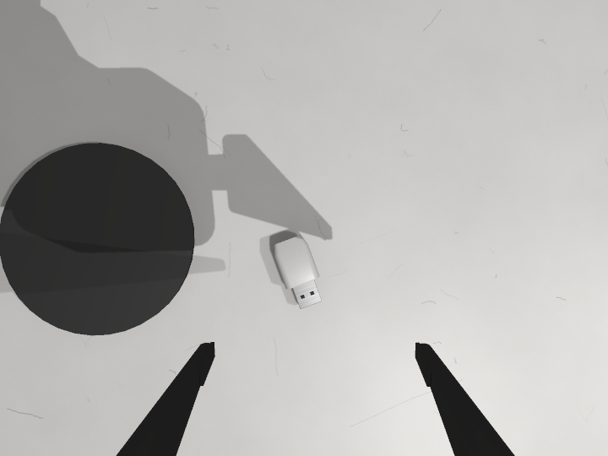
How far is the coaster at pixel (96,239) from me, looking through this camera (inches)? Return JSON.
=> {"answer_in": 9.7}
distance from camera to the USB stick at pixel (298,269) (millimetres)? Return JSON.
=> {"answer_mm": 242}
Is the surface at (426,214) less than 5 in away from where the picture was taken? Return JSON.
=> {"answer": false}
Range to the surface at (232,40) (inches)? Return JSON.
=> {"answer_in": 9.9}
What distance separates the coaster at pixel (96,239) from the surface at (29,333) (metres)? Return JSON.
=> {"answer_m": 0.062}
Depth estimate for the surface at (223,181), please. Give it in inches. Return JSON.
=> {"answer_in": 9.9}
